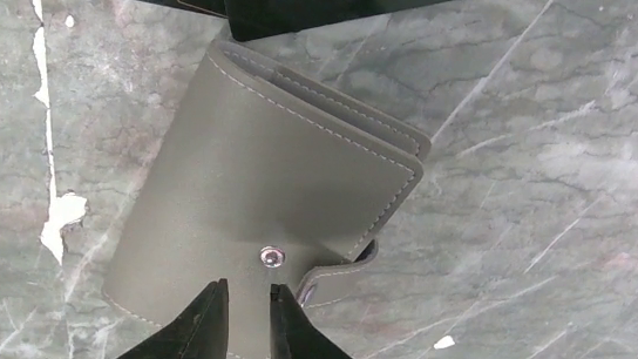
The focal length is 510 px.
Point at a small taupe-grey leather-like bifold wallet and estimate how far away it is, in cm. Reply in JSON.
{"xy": [286, 171], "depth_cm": 14.3}
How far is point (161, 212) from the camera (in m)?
0.159
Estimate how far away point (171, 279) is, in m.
0.169
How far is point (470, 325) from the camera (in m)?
0.233
